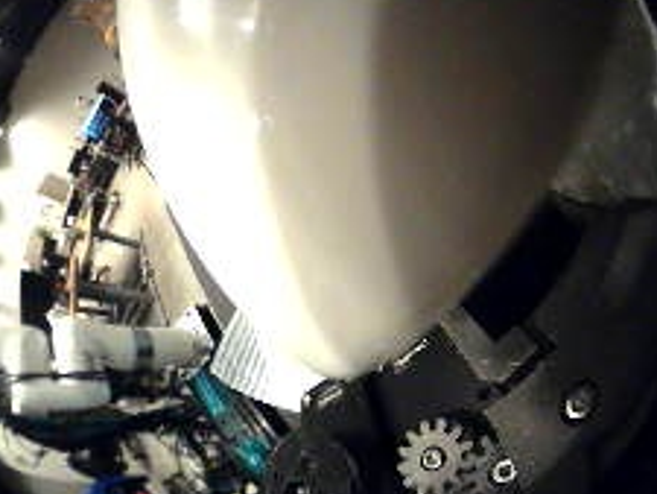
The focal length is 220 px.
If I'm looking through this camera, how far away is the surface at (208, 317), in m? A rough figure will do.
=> Roughly 0.52 m.
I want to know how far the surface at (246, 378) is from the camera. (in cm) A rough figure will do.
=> Roughly 27 cm.
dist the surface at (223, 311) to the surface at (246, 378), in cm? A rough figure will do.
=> Roughly 15 cm.
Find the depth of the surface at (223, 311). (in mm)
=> Roughly 379 mm.
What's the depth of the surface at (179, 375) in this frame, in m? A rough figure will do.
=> Roughly 0.48 m.
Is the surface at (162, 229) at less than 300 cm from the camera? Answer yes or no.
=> Yes.
